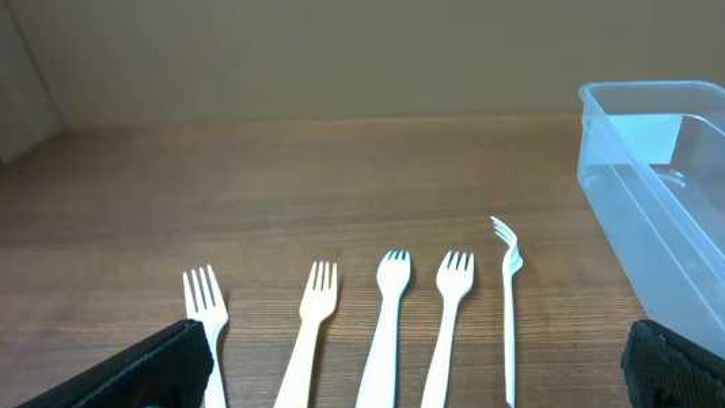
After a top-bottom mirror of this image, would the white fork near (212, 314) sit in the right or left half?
Left

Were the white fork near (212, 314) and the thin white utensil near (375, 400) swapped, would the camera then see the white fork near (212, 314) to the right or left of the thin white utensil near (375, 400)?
Right

